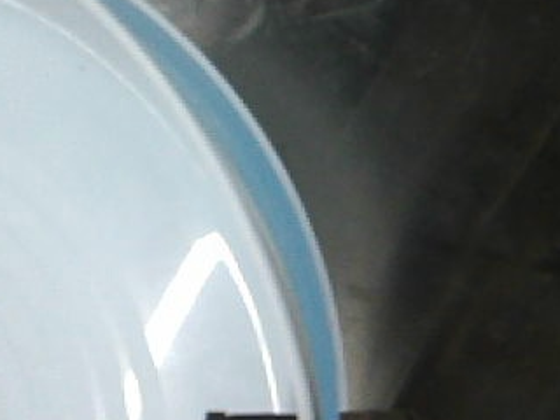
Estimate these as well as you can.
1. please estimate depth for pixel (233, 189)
roughly 0.130 metres
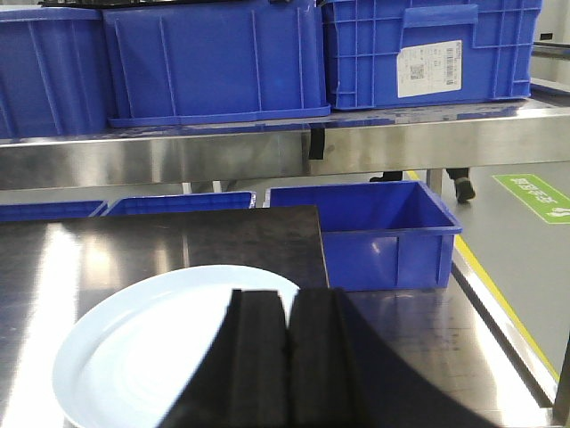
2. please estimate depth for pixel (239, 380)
roughly 0.082 metres
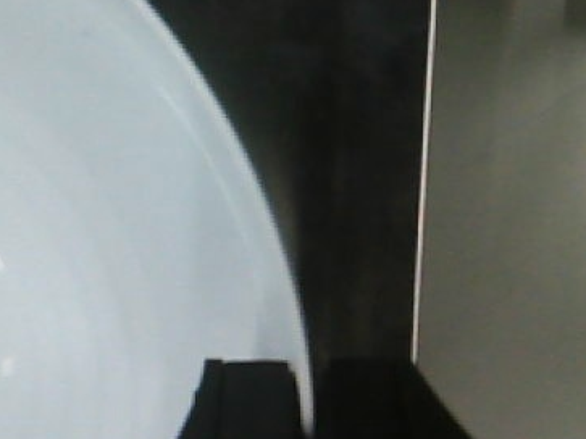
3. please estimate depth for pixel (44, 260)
roughly 0.155 metres
